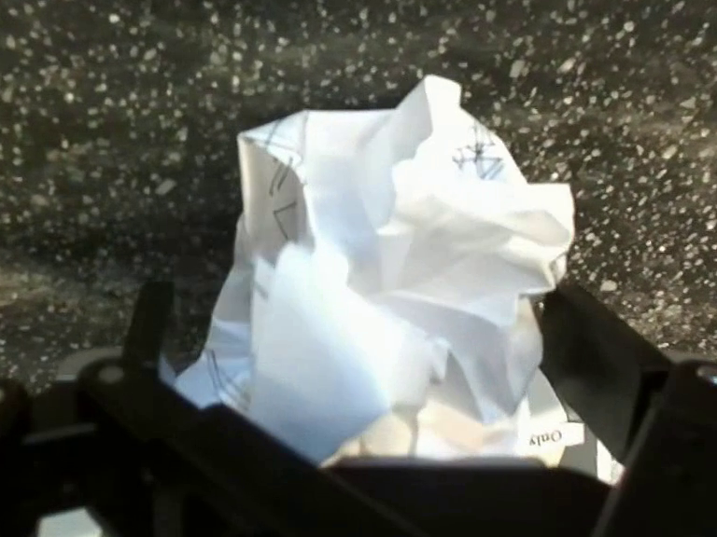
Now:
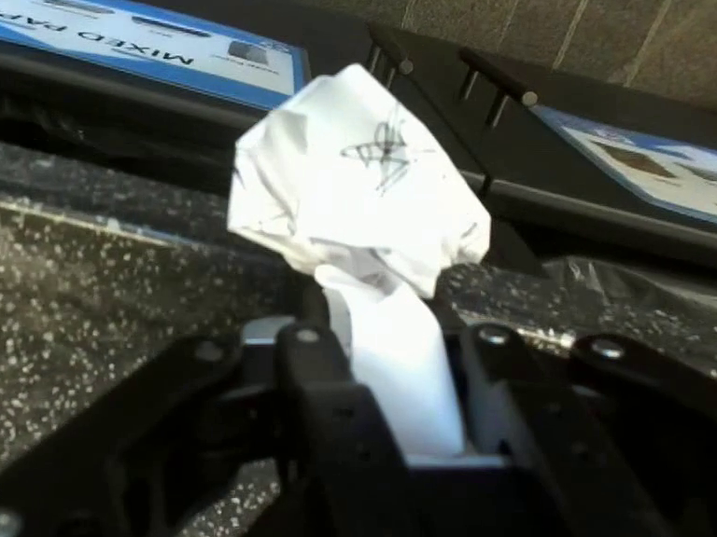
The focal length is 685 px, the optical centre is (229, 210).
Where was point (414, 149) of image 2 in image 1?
moved
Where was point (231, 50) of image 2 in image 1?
out of view
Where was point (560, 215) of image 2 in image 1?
out of view
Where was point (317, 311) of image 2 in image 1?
moved
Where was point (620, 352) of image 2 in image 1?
on the gripper
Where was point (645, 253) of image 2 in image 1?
out of view
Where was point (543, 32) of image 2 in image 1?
out of view
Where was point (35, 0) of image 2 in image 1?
out of view
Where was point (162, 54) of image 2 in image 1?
out of view
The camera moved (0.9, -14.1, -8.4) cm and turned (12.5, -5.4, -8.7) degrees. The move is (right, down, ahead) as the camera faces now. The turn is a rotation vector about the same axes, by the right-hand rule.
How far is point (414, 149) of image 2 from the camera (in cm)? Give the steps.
Same point in image 1: it moved, so can't triangulate
Depth ≈ 15.3 cm
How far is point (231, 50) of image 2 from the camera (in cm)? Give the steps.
Same point in image 1: out of view, so can't triangulate
Depth ≈ 47.3 cm
